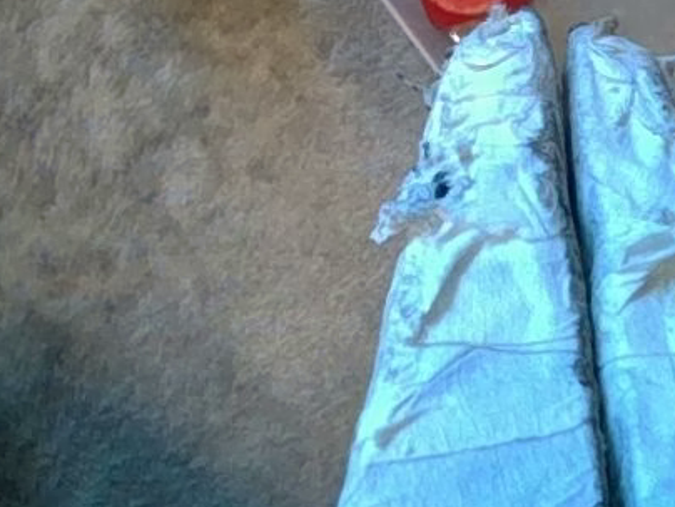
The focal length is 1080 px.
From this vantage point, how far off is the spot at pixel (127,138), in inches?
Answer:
22.1 in
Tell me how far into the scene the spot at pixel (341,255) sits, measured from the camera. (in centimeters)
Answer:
55.6 cm
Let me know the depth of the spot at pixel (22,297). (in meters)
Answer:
0.585 m
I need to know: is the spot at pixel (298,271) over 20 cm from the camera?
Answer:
yes
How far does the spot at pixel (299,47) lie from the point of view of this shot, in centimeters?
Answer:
54.0 cm
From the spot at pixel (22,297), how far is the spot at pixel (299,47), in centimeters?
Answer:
19.4 cm
